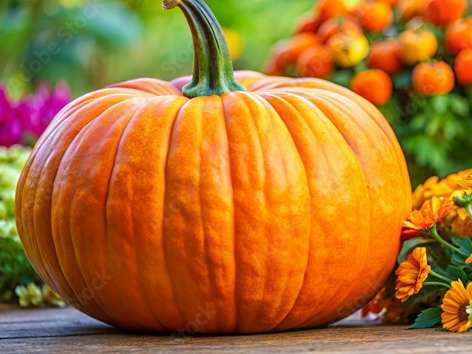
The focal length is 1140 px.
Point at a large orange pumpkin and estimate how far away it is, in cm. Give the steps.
Pixel: (214, 199)
Edges: (18, 199), (411, 196)
Apparent size = √((411 − 18)² + (199 − 196)²) = 393 px
Real size ≈ 30.1 cm
Distance = focal length × real size ÷ apparent size = 1140 × 30.1 ÷ 393 = 87.3 cm
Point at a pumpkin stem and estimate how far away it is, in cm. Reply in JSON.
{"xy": [204, 46], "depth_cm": 91.0}
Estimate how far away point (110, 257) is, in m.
0.86
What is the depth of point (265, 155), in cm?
85.7
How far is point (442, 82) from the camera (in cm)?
120.0
